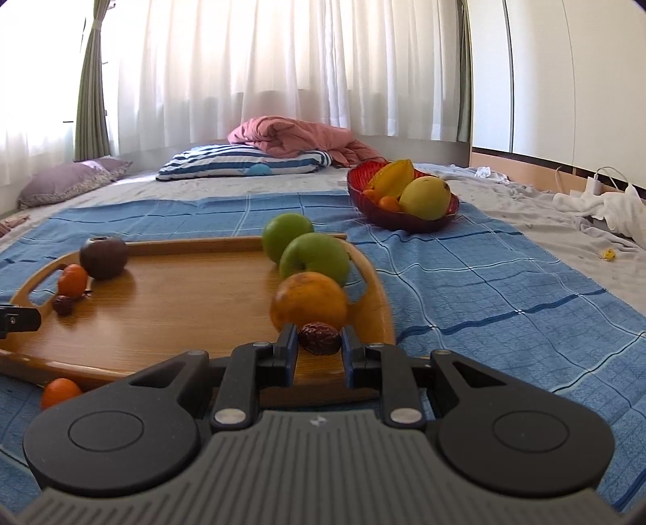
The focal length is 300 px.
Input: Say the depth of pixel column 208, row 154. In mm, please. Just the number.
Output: 1123
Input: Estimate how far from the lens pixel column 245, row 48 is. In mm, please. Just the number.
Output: 1335
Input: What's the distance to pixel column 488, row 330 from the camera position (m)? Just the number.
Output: 0.225
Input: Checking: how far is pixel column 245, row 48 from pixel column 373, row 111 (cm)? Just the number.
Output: 81.5
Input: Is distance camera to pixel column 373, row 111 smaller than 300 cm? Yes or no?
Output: yes
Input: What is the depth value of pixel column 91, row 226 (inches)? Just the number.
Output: 18.7
